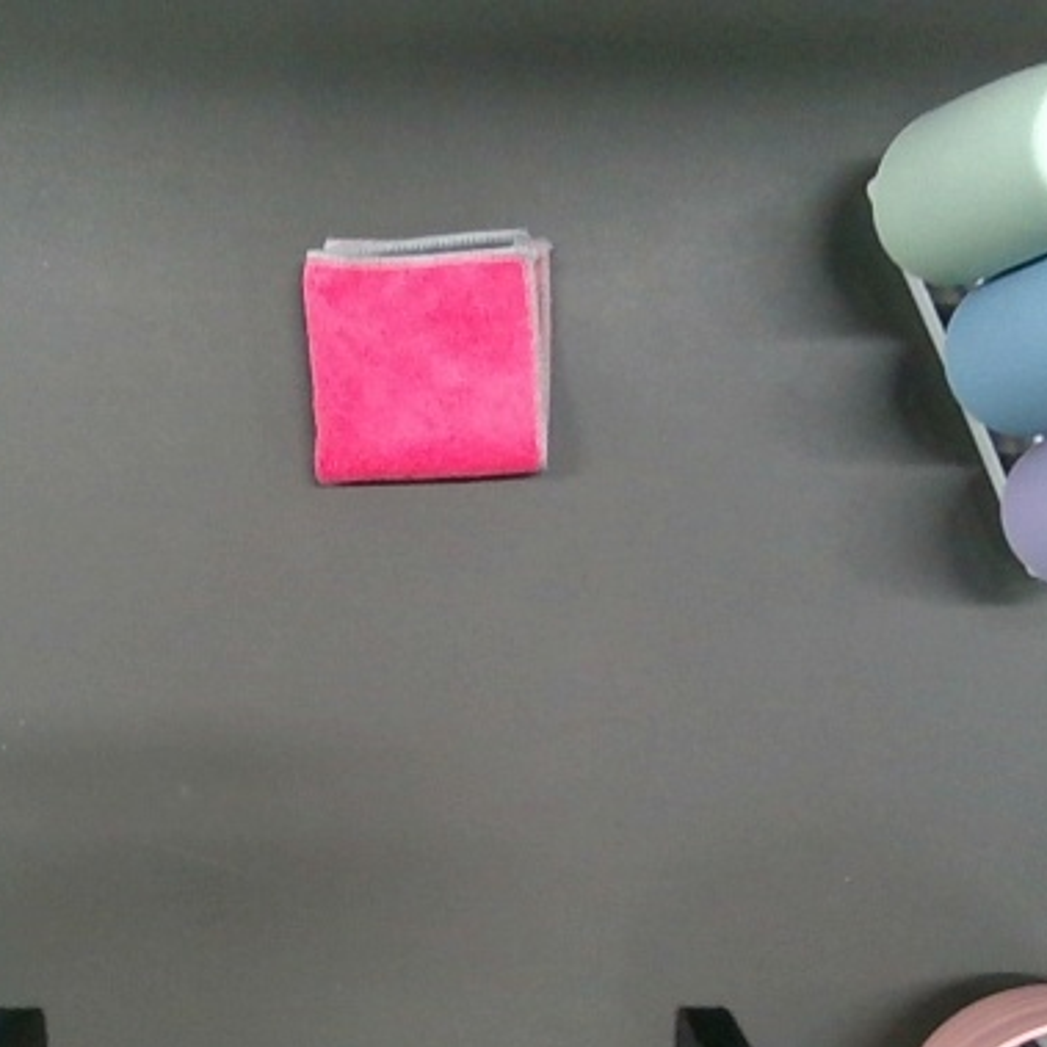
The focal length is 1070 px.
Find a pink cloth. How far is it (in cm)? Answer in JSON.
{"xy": [424, 330], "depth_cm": 54.4}
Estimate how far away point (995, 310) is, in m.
0.453
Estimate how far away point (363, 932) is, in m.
0.633
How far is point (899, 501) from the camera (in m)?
0.559
